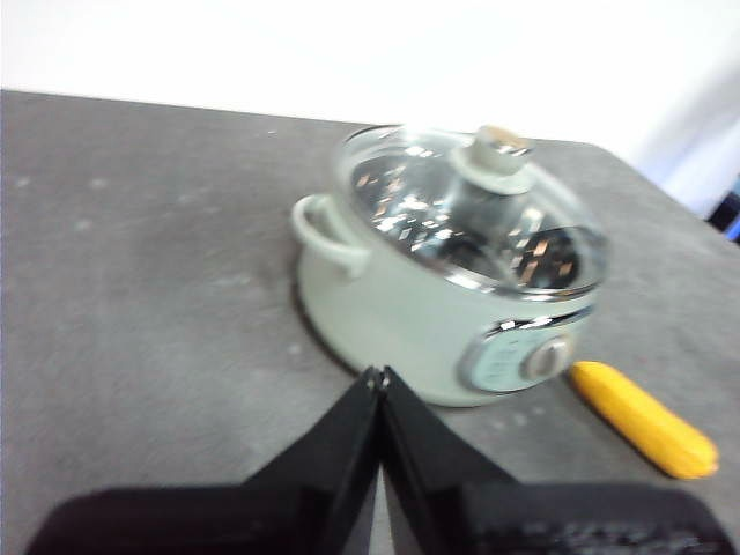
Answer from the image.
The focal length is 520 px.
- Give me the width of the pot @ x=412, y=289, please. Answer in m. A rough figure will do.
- Looks like 0.25 metres.
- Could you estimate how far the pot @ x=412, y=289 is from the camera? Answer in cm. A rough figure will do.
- I'd say 35 centimetres.
